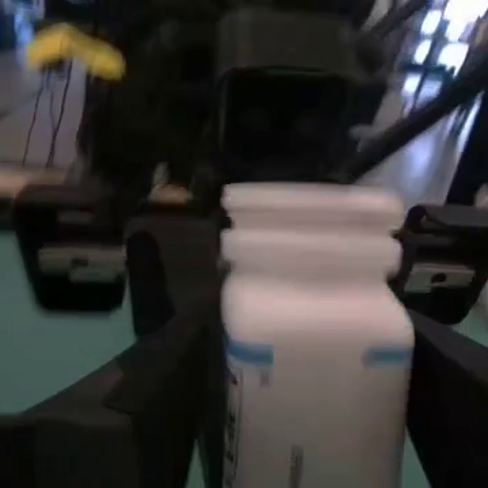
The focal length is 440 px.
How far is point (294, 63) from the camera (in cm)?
14.4
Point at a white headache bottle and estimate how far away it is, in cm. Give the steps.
Position in the image: (320, 340)
Endpoints: (227, 357), (410, 357)
Apparent span = 410 - 227 = 183 px
True span ≈ 3.2 cm
Depth = focal length * true span / apparent span = 440 * 3.2 / 183 = 7.7 cm
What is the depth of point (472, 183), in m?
0.46
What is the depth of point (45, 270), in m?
0.16
